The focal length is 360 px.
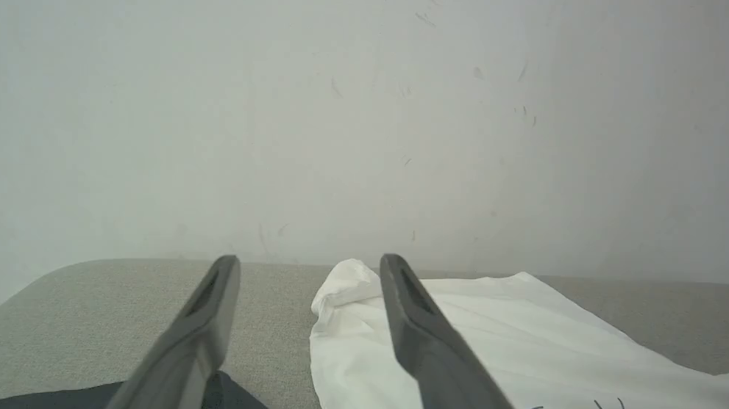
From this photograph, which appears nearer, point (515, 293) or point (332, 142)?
point (515, 293)

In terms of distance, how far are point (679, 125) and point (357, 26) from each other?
0.512 metres

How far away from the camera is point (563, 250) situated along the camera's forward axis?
0.664m

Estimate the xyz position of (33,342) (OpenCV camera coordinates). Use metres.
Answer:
(-0.320, 0.134, 0.303)

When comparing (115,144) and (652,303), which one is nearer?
(652,303)

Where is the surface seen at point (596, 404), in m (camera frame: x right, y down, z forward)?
(0.180, 0.156, 0.289)

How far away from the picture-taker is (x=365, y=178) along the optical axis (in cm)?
59.4

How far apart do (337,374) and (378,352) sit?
44mm

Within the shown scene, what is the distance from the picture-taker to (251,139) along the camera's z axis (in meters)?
0.558

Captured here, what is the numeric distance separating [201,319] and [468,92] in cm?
54.4

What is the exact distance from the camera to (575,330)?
35.7cm

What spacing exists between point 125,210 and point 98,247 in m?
0.104

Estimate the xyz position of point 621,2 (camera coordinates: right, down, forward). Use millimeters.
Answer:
(346, -274, 515)

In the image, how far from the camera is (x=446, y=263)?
2.166 ft

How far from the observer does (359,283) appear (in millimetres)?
383

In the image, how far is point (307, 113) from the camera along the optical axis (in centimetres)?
54.8

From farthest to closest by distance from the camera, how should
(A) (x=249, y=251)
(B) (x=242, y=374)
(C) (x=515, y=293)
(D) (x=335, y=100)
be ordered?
(A) (x=249, y=251), (D) (x=335, y=100), (C) (x=515, y=293), (B) (x=242, y=374)

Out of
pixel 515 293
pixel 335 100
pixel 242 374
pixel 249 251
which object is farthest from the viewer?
pixel 249 251

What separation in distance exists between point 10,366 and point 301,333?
263 mm

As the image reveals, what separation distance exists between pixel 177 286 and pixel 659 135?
0.730m

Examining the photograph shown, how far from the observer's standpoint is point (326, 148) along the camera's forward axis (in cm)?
57.1

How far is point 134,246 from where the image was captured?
618mm

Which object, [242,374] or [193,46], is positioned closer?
[242,374]
